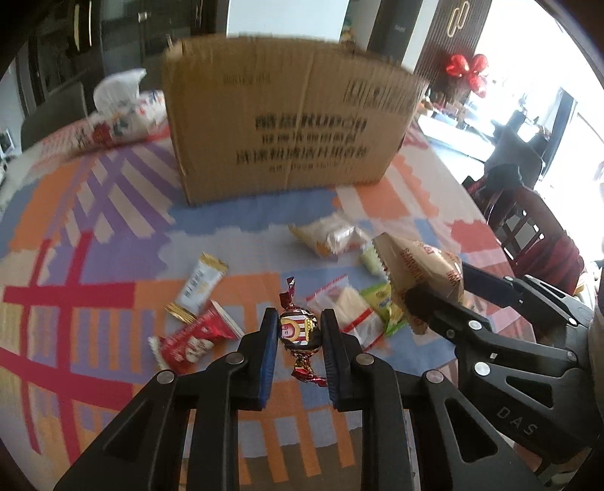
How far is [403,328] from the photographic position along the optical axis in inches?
7.05

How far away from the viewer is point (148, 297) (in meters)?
0.160

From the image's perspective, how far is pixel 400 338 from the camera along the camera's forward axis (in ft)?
0.571

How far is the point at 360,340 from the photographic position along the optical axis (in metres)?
0.167

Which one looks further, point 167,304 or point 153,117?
point 153,117

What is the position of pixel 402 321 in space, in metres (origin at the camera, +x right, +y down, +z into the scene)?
(0.086, 0.054, 0.176)

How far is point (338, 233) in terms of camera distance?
0.612 feet

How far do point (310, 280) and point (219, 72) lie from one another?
173 mm

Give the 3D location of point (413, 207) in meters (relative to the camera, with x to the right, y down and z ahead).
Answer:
(0.146, -0.063, 0.266)

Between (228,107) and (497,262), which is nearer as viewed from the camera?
(228,107)

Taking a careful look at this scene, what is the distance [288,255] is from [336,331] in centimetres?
11.2

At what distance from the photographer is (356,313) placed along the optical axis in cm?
17.1

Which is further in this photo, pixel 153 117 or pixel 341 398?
pixel 153 117

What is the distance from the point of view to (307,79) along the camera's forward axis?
0.133m

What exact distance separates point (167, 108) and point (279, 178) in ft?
0.416

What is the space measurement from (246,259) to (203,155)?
0.311 feet

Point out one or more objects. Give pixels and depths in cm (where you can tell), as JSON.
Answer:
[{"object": "patterned tablecloth", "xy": [94, 245]}, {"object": "round foil-wrapped candy", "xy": [296, 329], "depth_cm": 11.1}]

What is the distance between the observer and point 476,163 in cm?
218.8
